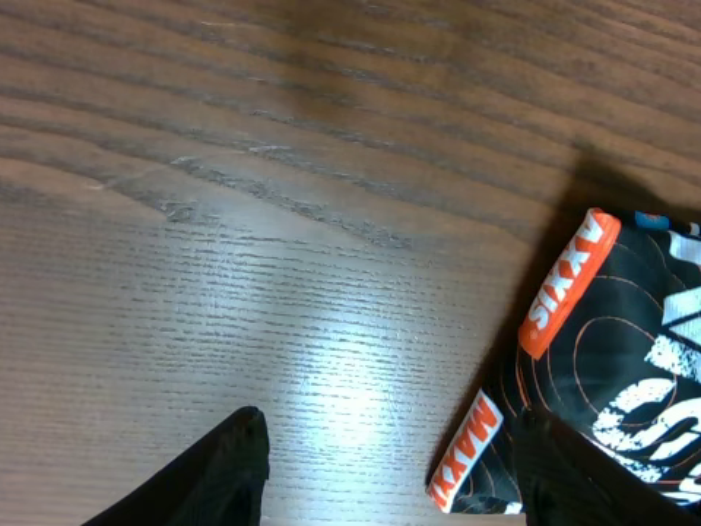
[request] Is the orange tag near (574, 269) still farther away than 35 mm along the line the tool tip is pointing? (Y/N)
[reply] Y.
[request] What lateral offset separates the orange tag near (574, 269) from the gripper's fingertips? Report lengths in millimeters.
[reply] Right 68 mm.
